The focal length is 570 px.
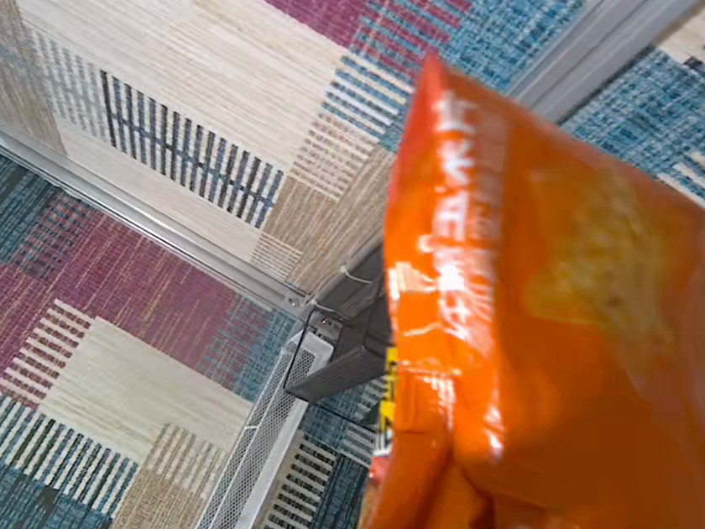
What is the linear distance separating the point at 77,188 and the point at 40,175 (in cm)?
5.7

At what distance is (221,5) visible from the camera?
458 millimetres

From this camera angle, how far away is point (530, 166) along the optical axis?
104 mm

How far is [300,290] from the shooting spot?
0.886 m

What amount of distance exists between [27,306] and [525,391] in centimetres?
84.8

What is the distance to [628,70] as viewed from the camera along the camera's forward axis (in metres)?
0.378

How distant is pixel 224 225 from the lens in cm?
80.5

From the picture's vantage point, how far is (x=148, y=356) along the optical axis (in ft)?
2.710

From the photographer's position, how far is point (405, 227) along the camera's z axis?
0.358 ft

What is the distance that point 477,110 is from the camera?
104mm

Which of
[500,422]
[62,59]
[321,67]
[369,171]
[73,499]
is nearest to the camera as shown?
[500,422]

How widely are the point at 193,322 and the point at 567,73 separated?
26.48 inches

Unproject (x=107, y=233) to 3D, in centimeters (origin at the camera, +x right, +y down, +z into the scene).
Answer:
(-37.3, -4.4, 85.9)

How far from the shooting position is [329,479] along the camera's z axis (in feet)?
2.817

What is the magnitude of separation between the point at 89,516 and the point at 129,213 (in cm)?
40.3

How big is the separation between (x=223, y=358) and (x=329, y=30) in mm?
551

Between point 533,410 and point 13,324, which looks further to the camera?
point 13,324

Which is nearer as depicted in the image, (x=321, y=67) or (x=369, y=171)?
(x=321, y=67)

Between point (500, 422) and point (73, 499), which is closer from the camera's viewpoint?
point (500, 422)

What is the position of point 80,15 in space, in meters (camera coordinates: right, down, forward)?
(-0.256, -0.218, 0.533)

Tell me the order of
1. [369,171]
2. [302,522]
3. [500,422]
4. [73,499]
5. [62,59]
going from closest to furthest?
1. [500,422]
2. [369,171]
3. [62,59]
4. [73,499]
5. [302,522]

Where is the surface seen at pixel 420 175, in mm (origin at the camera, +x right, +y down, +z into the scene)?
(13, -16, 107)

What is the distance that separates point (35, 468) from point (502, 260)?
81.5cm
